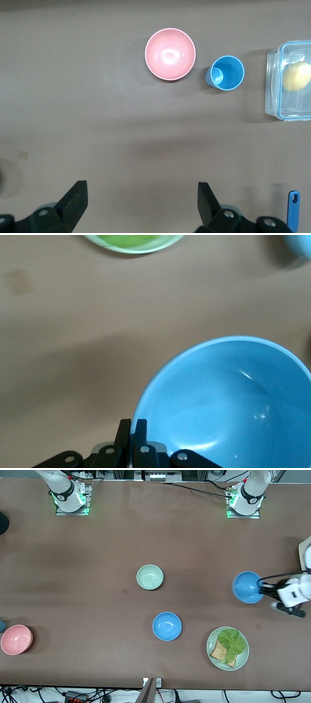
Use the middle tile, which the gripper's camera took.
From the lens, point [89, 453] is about 38 centimeters away.
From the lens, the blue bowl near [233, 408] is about 18 centimeters away.
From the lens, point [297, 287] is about 42 centimeters away.
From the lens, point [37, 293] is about 29 centimeters away.
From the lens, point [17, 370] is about 31 centimeters away.
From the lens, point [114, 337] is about 34 centimeters away.
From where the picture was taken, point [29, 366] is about 31 centimeters away.
